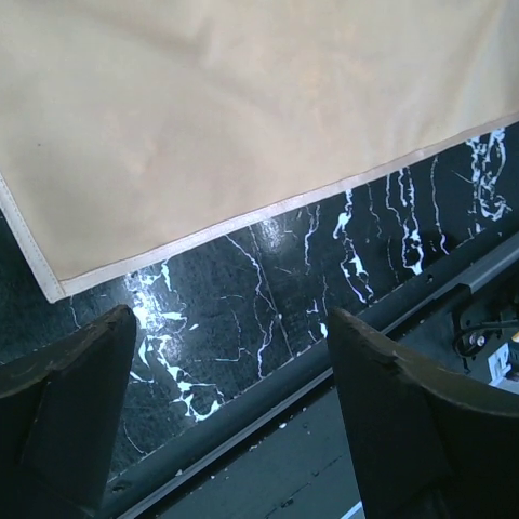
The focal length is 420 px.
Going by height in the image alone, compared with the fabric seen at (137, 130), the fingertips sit lower.
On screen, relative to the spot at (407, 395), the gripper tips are higher.
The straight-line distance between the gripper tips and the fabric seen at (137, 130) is 5.4 inches.
